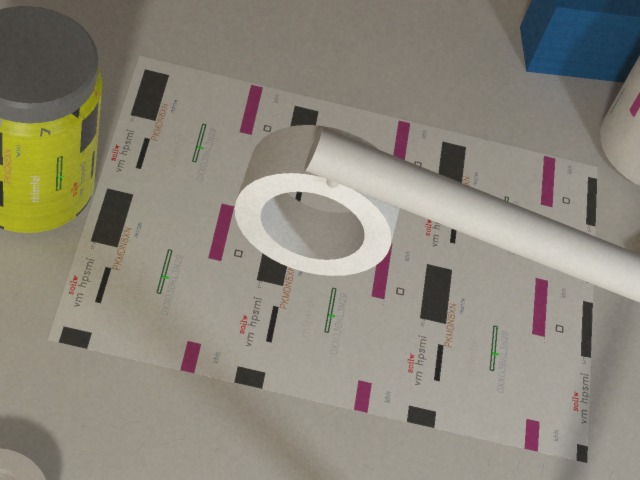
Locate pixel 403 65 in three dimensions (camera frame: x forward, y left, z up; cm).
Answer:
(85.8, -5.4, 11.3)

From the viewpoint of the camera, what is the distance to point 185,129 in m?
0.79

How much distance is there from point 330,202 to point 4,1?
0.24 metres

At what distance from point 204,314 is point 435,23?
0.28 metres

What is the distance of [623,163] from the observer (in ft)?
2.71

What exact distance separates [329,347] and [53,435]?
0.16 m

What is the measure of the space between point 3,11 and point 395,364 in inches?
11.03

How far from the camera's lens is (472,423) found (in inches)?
28.21

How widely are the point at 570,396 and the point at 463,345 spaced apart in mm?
66

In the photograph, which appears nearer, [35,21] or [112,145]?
[35,21]

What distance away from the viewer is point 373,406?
71.1 centimetres

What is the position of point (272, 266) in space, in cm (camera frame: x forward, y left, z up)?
(75.0, 2.7, -1.5)

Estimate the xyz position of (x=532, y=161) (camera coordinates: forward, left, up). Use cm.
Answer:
(83.2, -13.4, 4.9)

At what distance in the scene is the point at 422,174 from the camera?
366mm

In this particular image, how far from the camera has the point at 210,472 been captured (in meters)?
0.67

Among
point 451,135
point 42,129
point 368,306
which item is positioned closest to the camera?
point 42,129

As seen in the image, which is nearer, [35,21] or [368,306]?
[35,21]

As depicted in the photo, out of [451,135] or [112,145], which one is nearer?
[112,145]

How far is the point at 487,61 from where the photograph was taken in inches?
34.42

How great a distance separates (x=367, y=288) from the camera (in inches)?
29.67

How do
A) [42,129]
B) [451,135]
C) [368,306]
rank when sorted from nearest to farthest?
[42,129] → [368,306] → [451,135]

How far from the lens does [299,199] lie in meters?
0.78

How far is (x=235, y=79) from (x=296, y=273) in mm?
145
